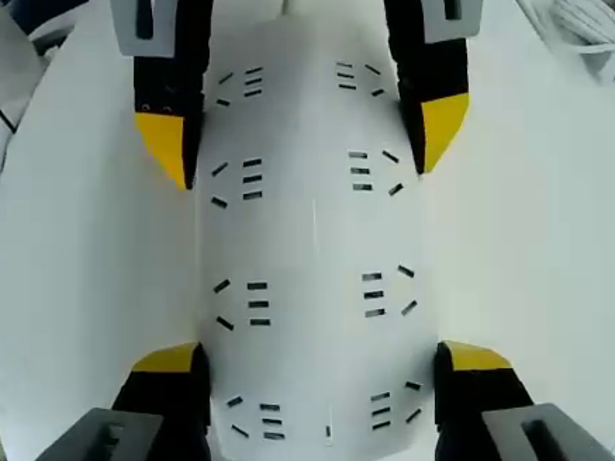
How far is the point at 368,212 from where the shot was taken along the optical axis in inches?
4.25

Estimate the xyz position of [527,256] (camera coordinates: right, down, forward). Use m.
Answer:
(0.116, 0.015, 0.127)

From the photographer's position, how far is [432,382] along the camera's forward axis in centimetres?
9.9

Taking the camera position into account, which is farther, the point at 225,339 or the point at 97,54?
the point at 97,54

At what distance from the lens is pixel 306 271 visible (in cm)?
10.1

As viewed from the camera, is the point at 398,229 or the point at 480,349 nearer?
the point at 480,349

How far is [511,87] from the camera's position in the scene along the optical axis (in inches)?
5.67

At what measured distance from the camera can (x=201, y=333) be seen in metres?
0.106

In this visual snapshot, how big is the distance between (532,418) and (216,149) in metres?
0.141

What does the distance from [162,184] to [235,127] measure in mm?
52

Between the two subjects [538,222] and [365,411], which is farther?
[538,222]

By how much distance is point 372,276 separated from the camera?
0.103m

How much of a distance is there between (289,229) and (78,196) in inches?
5.29

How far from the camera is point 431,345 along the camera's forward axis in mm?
103

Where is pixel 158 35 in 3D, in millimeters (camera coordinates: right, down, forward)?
(-48, -60, 69)

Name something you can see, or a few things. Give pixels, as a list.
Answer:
- coiled white cable (611, 47)

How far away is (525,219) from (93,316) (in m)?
0.240

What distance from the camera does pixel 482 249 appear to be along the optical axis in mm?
128
